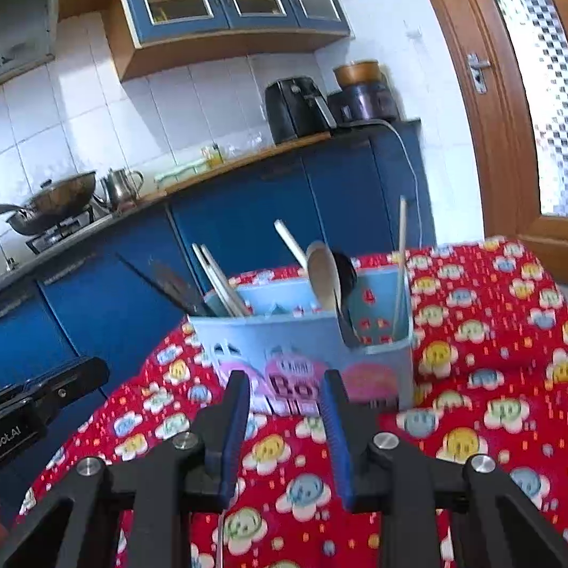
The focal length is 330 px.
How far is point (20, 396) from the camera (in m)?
0.118
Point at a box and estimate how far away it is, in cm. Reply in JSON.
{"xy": [288, 341], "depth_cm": 25.4}
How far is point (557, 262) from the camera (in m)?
1.067
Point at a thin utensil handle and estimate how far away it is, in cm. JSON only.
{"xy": [282, 231], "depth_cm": 30.3}
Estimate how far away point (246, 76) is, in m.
1.311
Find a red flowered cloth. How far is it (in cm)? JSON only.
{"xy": [514, 384], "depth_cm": 23.9}
